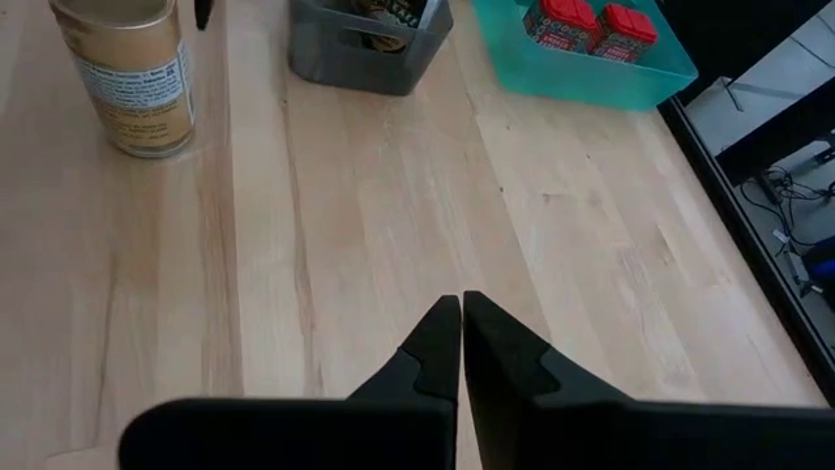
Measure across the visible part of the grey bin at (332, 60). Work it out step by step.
Actual size ≈ 13.0 cm
Opposite edges: (290, 47), (439, 47)
Size in pixels = 439 - 290 = 149 px
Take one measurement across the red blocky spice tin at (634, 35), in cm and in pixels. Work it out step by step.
Actual size ≈ 7.1 cm
Opposite edges: (599, 29), (656, 40)
Size in pixels = √((656 - 599)² + (40 - 29)²) = 58 px
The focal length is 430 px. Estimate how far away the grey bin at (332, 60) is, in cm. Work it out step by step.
Distance from the camera = focal length × actual size / size in pixels = 430 × 13.0 / 149 = 37.5 cm
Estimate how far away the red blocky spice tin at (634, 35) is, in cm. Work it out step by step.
Distance from the camera = focal length × actual size / size in pixels = 430 × 7.1 / 58 = 52.6 cm
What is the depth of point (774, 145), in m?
1.49
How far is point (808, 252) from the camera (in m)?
2.10
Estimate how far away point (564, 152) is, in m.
0.47
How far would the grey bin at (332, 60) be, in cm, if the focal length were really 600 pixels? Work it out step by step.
Distance from the camera = focal length × actual size / size in pixels = 600 × 13.0 / 149 = 52.3 cm
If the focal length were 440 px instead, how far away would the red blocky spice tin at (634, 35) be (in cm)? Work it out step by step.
Distance from the camera = focal length × actual size / size in pixels = 440 × 7.1 / 58 = 53.9 cm
